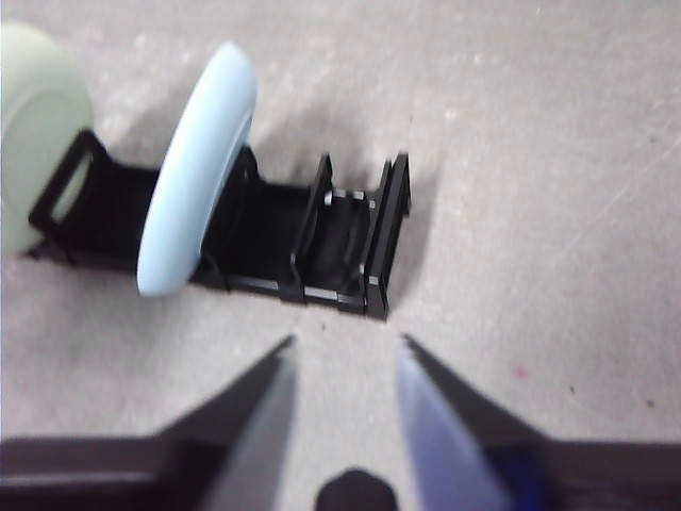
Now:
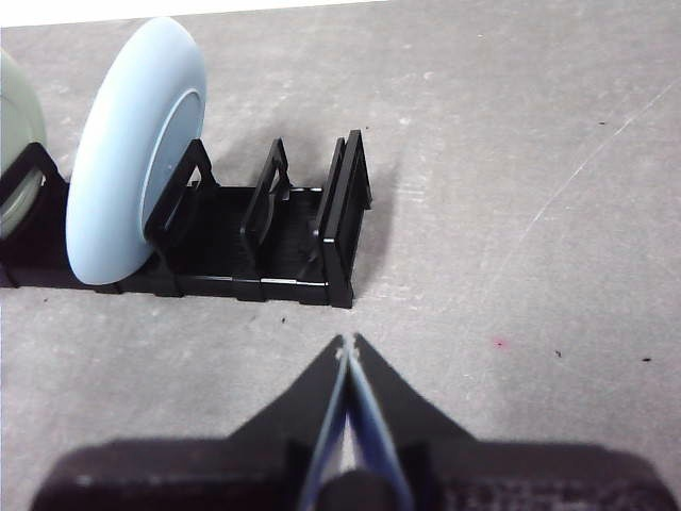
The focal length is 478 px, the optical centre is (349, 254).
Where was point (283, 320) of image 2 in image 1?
[323, 327]
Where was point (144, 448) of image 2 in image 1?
on the gripper
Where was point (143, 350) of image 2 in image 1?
[197, 343]
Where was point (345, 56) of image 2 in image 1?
[392, 24]
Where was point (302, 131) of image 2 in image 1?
[344, 118]
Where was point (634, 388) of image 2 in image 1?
[635, 429]
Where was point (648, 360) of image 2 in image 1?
[651, 404]
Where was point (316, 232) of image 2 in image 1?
[362, 267]
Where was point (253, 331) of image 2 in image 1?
[296, 335]
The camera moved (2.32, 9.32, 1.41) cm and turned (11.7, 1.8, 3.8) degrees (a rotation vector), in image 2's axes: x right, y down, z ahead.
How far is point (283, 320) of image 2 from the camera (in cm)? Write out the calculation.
Match in image 1: (323, 327)
Lens distortion: small
Without the rotation = (323, 327) rotated by (-11.7, -1.8, -3.8) degrees = (315, 434)
Shift in y = 434 - 320 = 114 px
Pixels from centre = 434 - 254 = 180 px
Depth = (focal length * move down - pixels from centre * move ahead) / shift = (478 * 9.32 - 180 * 1.41) / 114 = (4454.96 - 253.8) / 114 = 4201.16 / 114 = 36.9 cm
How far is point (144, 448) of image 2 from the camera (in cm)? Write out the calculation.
Match in image 1: it moves with the camera, so can't triangulate
Estimated depth: about 5.6 cm
